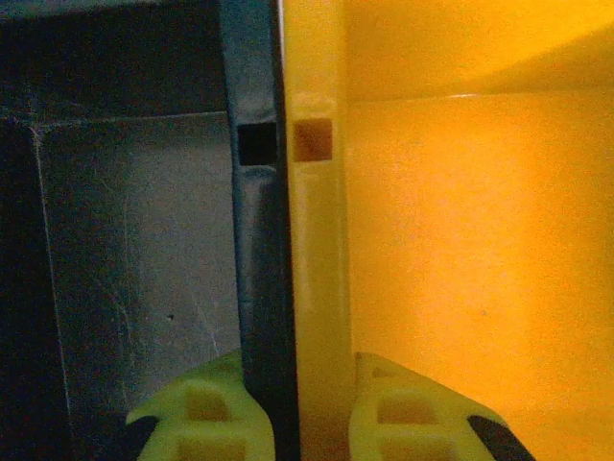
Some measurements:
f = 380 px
- Please tell me the depth of the yellow wall at <321, 288> as seen from the camera. Give it in meters. Roughly is fine. Leave out the unit.
= 0.06
- How far is the black wall at <257, 288> from where the picture was taken in meters? Roughly is fine. Leave out the unit.
= 0.06
- Could you estimate how far point <484, 223> is from the camera in meters? Roughly is fine. Leave out the unit.
= 0.13
- Point <584, 284> closer than 0.05 meters to the lens? Write 1 for yes and 0 for no.
= 0
